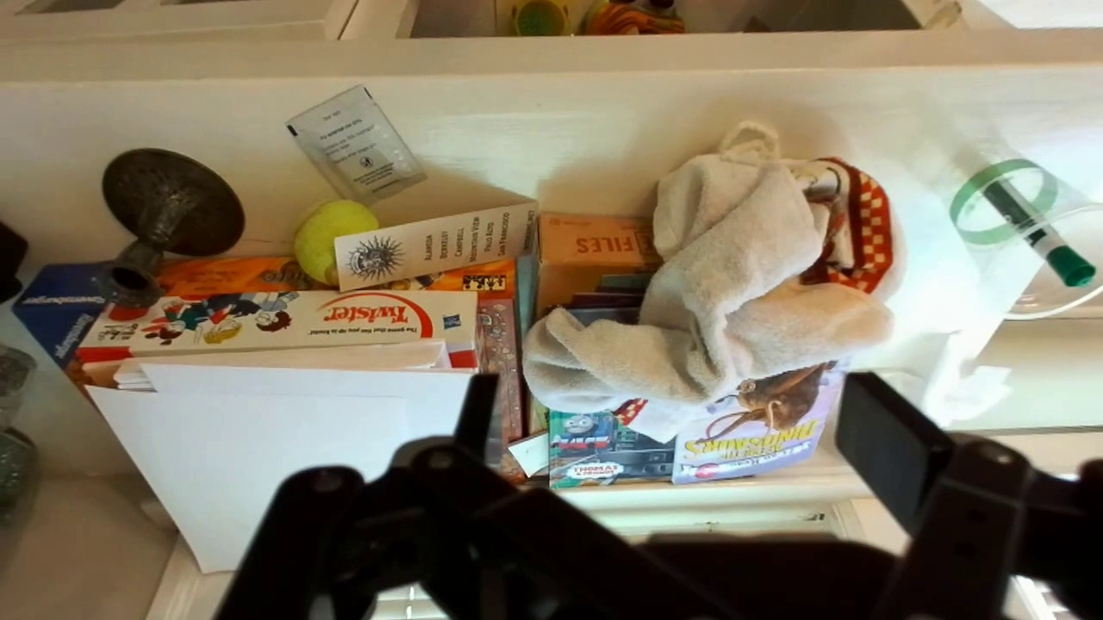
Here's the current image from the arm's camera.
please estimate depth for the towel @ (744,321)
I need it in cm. It's roughly 42.4 cm from the lens.
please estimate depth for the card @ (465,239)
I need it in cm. It's roughly 46.4 cm from the lens.
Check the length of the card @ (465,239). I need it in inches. Probably 5.8 in.
